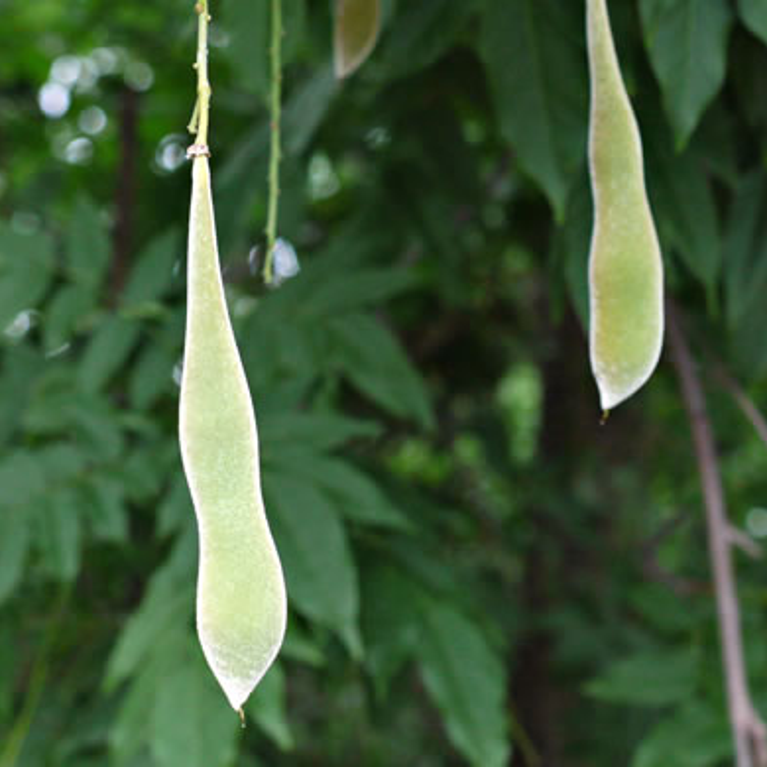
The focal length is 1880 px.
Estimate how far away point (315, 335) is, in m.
0.71
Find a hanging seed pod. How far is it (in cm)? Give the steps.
Location: (223, 474)
Edge pixels: (195, 160), (242, 703)
Apparent span = √((242 - 195)² + (703 - 160)²) = 545 px
True span ≈ 12.1 cm
Distance from the camera = focal length × true span / apparent span = 1880 × 12.1 / 545 = 41.7 cm
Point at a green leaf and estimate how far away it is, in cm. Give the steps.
Location: (762, 278)
Edge pixels: (760, 174), (764, 374)
Apparent span = √((764 - 760)² + (374 - 174)²) = 200 px
True span ≈ 6.7 cm
Distance from the camera = focal length × true span / apparent span = 1880 × 6.7 / 200 = 63.0 cm
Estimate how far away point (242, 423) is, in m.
0.42
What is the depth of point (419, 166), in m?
0.74
